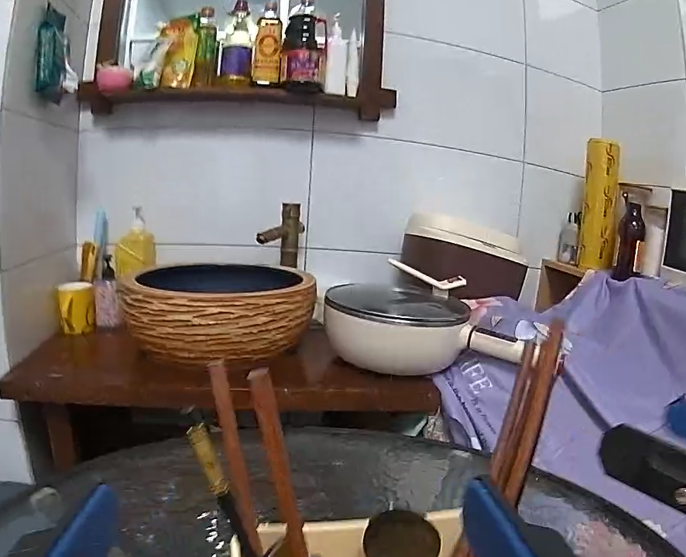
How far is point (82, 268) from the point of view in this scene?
1.031 m

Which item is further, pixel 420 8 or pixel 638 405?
pixel 420 8

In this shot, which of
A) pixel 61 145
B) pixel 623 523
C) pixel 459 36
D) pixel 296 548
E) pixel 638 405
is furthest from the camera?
pixel 459 36

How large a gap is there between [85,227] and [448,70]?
103.4 cm

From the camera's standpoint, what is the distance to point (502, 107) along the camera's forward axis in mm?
1230

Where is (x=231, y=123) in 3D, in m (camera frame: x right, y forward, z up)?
(-0.265, 1.111, 0.390)

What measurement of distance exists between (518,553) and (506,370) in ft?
2.587

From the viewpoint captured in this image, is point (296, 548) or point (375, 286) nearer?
point (296, 548)

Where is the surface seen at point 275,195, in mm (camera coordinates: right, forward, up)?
(-164, 1160, 208)

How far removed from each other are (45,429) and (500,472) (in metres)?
0.941

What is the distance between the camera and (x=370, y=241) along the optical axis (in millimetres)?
1226

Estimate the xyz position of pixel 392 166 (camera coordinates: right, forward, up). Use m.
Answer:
(0.129, 1.205, 0.290)

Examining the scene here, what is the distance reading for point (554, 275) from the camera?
4.217ft

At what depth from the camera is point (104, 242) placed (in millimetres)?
1068

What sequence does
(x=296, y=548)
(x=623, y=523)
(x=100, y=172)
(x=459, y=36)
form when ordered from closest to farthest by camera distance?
(x=296, y=548), (x=623, y=523), (x=100, y=172), (x=459, y=36)

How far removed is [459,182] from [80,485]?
1126mm

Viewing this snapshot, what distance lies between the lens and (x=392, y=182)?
121.1 cm

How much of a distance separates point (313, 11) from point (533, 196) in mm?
772

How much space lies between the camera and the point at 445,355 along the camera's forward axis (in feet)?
2.713

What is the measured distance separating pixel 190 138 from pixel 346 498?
3.071ft

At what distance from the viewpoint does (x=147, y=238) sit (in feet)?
3.505

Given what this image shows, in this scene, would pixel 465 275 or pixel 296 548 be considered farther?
pixel 465 275

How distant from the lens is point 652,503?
1.951 feet
